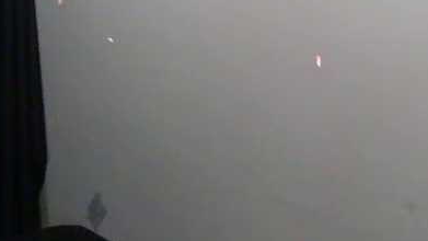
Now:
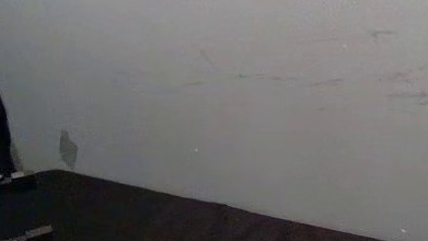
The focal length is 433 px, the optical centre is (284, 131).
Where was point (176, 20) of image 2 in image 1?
[232, 134]
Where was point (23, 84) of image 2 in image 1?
[71, 141]
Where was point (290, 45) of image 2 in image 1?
[332, 189]
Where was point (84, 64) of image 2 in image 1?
[135, 142]
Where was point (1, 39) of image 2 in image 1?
[63, 97]
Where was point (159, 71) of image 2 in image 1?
[204, 172]
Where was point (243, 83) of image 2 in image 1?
[280, 208]
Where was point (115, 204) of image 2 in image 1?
out of view
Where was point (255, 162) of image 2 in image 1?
out of view
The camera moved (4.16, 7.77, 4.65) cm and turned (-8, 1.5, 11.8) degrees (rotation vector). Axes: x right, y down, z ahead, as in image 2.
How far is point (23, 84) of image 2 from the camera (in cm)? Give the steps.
In image 1: (71, 141)
Lens distortion: small
Corrected for the turn = (71, 141) rotated by (8, -1.5, -11.8) degrees = (57, 126)
Parallax in y = 126 - 84 = 42 px
Pixels from centre = 126 - 131 = -5 px
Depth = (focal length * move down - pixels from centre * move ahead) / parallax = (433 * 7.77 - (-5) * 4.65) / 42 = (3364.41 - (-23.25)) / 42 = 3387.66 / 42 = 80.7 cm
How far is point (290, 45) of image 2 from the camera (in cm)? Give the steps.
In image 1: (332, 189)
Lens distortion: small
Corrected for the turn = (332, 189) rotated by (8, -1.5, -11.8) degrees = (325, 119)
Parallax in y = 119 - 45 = 74 px
Pixels from centre = 119 - 131 = -12 px
Depth = (focal length * move down - pixels from centre * move ahead) / parallax = (433 * 7.77 - (-12) * 4.65) / 74 = (3364.41 - (-55.8)) / 74 = 3420.21 / 74 = 46.2 cm
